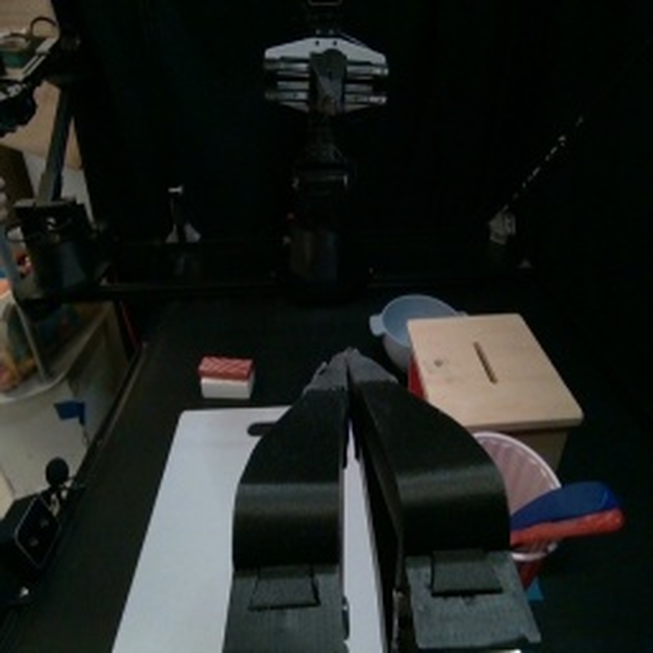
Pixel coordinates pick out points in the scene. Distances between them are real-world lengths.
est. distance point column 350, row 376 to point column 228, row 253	32.7 in
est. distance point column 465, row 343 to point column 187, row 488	14.7 in
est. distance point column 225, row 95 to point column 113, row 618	28.6 in
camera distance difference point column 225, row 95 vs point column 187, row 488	13.7 in
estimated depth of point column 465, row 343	20.4 in
